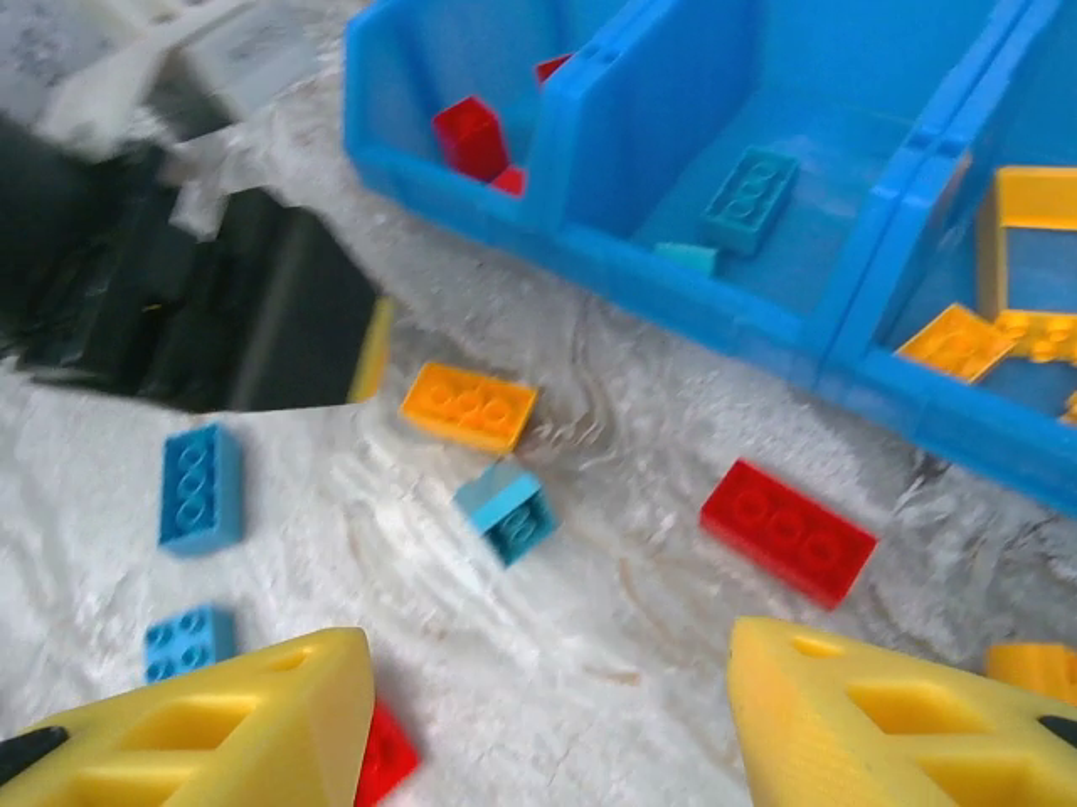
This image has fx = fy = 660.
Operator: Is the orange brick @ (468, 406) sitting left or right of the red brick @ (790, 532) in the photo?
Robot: left
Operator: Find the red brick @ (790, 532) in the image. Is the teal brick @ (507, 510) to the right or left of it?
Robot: left
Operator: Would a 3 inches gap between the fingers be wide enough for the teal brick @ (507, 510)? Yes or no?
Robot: Yes
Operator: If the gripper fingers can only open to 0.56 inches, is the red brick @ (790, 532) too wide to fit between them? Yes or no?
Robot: Yes
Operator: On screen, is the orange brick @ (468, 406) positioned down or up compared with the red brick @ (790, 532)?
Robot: up
